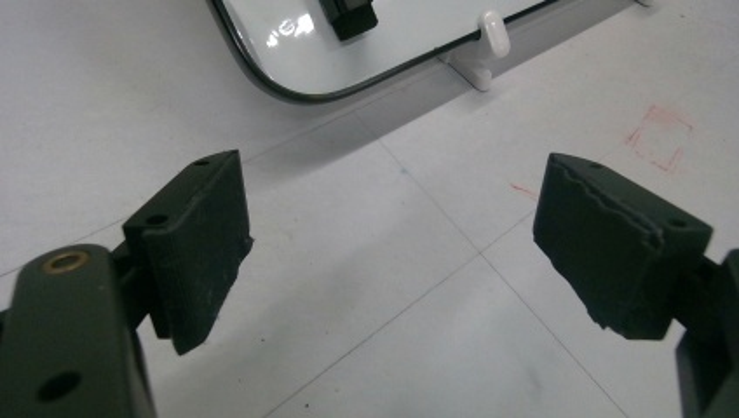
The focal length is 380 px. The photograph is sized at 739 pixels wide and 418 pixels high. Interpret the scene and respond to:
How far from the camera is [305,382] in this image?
0.412 ft

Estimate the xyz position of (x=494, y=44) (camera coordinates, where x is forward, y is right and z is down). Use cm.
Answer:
(18.2, 6.0, -8.0)

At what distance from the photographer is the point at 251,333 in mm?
131

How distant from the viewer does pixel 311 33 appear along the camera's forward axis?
145 mm

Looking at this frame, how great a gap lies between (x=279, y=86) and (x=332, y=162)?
43 mm

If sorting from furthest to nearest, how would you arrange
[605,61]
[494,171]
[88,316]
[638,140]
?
1. [605,61]
2. [638,140]
3. [494,171]
4. [88,316]

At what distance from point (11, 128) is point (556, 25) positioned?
0.995ft

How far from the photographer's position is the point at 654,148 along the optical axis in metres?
0.200

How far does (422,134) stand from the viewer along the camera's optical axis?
18.7 centimetres

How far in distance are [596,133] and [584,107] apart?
1.9cm

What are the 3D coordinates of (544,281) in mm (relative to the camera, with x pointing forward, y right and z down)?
(155, 72, 30)

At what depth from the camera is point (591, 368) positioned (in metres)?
0.139

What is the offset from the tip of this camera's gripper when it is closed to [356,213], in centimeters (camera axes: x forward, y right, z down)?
(5.3, -1.0, 0.6)

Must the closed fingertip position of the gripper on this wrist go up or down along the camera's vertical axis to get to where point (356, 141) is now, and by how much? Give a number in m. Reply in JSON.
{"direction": "up", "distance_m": 0.027}

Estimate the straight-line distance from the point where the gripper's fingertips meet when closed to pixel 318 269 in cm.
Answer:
5.4

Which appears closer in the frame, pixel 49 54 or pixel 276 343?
pixel 276 343

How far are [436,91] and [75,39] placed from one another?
190mm

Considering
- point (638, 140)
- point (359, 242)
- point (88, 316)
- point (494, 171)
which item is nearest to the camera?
point (88, 316)

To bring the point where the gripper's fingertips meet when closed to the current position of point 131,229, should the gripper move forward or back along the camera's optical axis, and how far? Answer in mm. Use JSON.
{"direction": "back", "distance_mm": 39}

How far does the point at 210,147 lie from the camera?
17.0cm

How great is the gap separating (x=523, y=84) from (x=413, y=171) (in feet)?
0.309

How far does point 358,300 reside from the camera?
14.2 cm

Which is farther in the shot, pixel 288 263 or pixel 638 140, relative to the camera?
pixel 638 140

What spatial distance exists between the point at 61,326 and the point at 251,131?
0.134 metres

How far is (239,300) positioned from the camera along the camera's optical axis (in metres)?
0.137

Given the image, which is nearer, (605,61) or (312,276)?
(312,276)

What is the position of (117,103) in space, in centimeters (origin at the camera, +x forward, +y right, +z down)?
(17.6, -11.8, -5.0)
